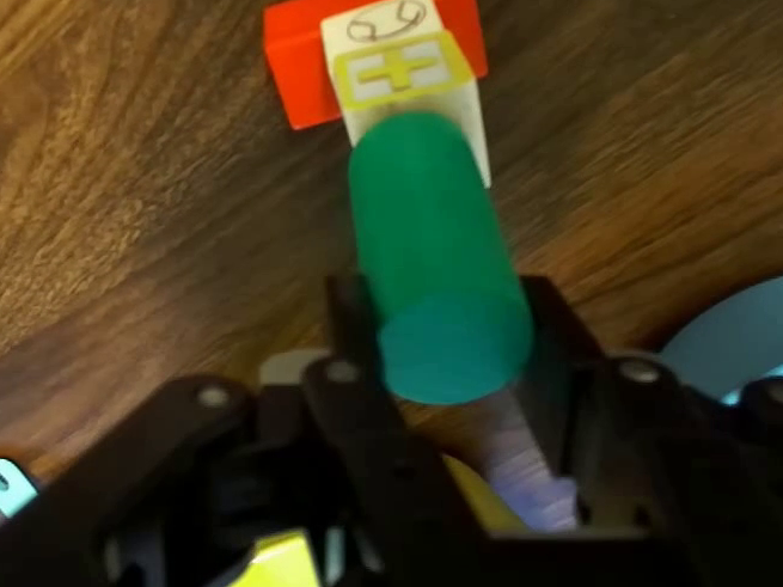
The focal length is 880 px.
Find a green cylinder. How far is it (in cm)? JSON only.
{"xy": [453, 313], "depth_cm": 15.3}
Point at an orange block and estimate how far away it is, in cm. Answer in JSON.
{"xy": [294, 42], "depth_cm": 24.7}
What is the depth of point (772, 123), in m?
0.300
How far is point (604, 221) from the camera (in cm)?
32.4
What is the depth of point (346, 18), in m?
0.236
